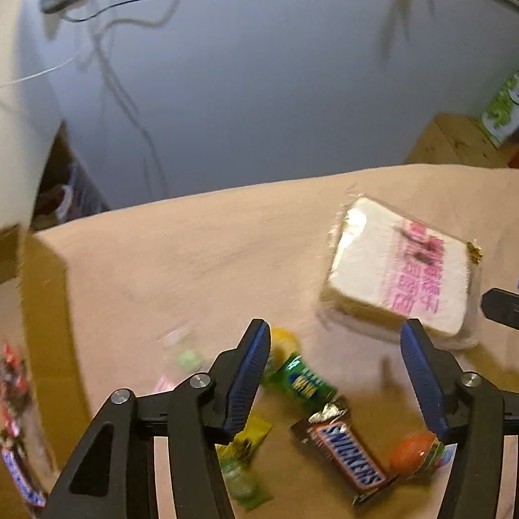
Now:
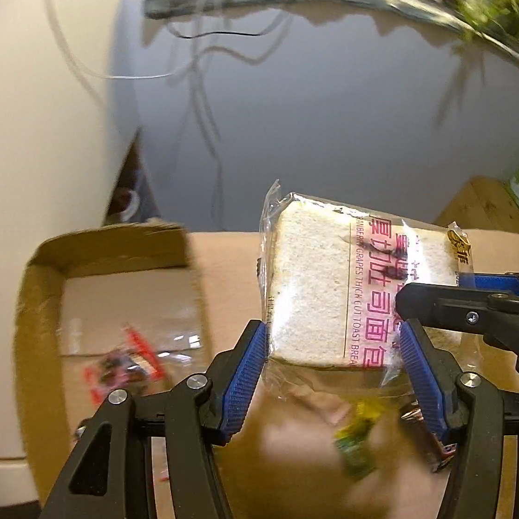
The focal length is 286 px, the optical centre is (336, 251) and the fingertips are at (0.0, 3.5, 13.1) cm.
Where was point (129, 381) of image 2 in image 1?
[7, 391]
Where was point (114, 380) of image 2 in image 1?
[0, 391]
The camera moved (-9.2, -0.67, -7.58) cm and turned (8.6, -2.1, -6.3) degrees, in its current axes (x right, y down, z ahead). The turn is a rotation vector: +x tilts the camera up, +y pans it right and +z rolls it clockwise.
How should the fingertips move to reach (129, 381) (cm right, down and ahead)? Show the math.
Same point in image 1: (7, 391)
Lens distortion: too large to triangulate
Depth ≈ 14.2 cm
Right of the camera ≈ -14.1 cm
Down from the camera ≈ 8.8 cm
Offset = (right, down, depth) − fingertips = (-14.1, 8.8, 14.2) − (0.0, 3.5, 13.1) = (-14.1, 5.3, 1.1) cm
Between the fingers? no
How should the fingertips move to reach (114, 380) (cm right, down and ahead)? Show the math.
Same point in image 1: (0, 391)
Lens distortion: too large to triangulate
Depth ≈ 13.7 cm
Right of the camera ≈ -15.2 cm
Down from the camera ≈ 8.9 cm
Offset = (right, down, depth) − fingertips = (-15.2, 8.9, 13.7) − (0.0, 3.5, 13.1) = (-15.2, 5.4, 0.6) cm
Between the fingers? no
